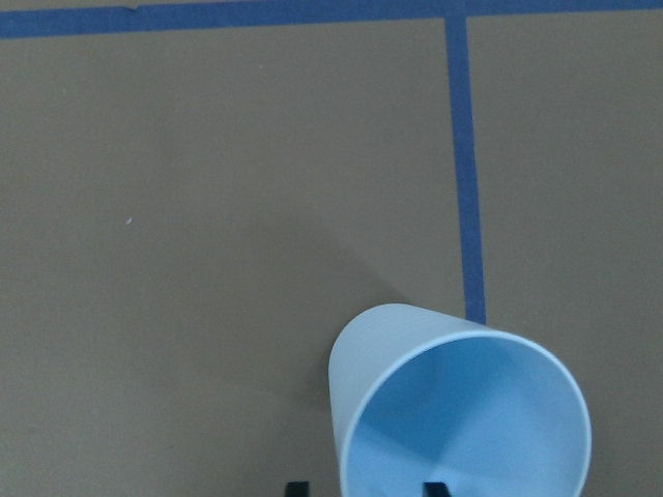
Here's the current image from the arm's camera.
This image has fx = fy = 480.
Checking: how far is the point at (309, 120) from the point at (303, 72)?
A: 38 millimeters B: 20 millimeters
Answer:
B
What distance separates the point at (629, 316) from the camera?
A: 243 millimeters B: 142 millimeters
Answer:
A
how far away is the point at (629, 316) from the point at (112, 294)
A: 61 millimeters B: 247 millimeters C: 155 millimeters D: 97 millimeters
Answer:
B
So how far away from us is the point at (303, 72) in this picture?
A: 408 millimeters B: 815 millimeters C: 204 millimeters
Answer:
C
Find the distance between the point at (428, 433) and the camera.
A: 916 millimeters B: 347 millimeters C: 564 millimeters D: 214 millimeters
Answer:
D
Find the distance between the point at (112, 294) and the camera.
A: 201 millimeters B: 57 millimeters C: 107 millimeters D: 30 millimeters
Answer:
A
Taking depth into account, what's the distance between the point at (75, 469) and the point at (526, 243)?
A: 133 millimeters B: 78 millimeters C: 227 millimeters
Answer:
C
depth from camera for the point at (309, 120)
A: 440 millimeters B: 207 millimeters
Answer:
B
